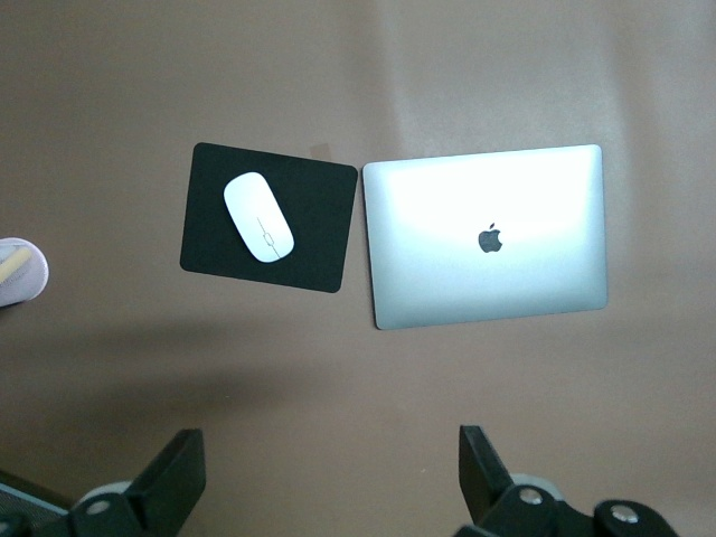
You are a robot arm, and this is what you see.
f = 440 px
- How far must the jaws travel forward to reach the level of the laptop @ (490, 235)? Use millimeters.
- 392 millimeters
- Do we move right or left to line up with the laptop @ (490, 235)?
- Right
- To have my jaws aim straight at the laptop @ (490, 235), which way in my camera view: up or down?
- Up
